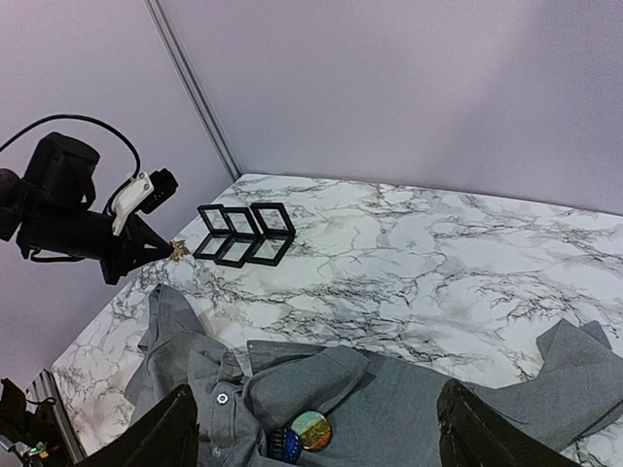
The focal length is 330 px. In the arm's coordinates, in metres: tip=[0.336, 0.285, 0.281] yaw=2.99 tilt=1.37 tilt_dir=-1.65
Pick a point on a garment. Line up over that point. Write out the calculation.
Garment: at (377, 399)
Spot straight below the gripper: below the image
Error right in the image ≈ -0.016 m
Error up in the image ≈ 0.105 m
Image right, in the arm's axes = (cos(yaw), sin(yaw)) = (cos(2.99), sin(2.99)) = (-0.989, 0.151)
Image up, in the arm's axes = (-sin(yaw), cos(yaw)) = (-0.151, -0.989)
Move = error right · image right + error up · image up = -0.016 · (-0.989, 0.151) + 0.105 · (-0.151, -0.989) = (0.000, -0.106) m
Target = tip + move = (0.336, 0.285) + (0.000, -0.106) = (0.336, 0.179) m
Length of the move = √(0.000² + (-0.106)²) = 0.106 m
Lined up to begin with (within 0.02 m)? 0.106 ≥ 0.02, so no
